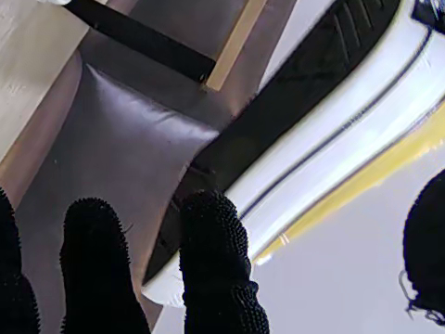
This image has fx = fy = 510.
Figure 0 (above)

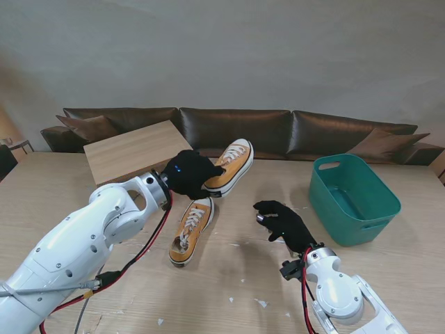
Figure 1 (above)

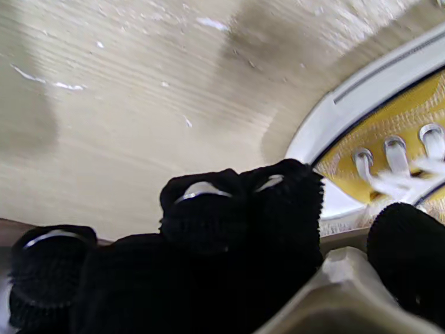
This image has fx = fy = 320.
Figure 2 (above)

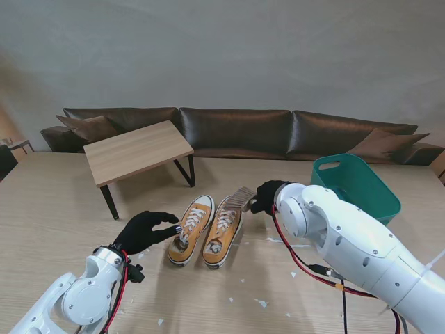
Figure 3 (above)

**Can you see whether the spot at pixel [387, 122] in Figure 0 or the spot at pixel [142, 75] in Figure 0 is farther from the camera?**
the spot at pixel [142, 75] in Figure 0

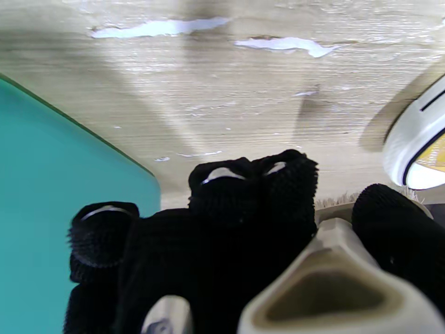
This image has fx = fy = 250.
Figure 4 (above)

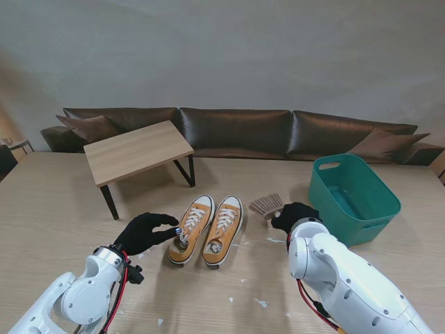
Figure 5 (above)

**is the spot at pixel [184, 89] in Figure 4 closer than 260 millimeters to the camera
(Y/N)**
Y

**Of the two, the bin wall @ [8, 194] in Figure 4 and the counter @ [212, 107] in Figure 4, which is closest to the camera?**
the bin wall

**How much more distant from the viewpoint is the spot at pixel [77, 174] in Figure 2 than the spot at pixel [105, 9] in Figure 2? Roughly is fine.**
around 111 millimeters

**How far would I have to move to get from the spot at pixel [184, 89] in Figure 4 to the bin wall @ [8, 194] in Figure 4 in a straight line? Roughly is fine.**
around 116 millimeters

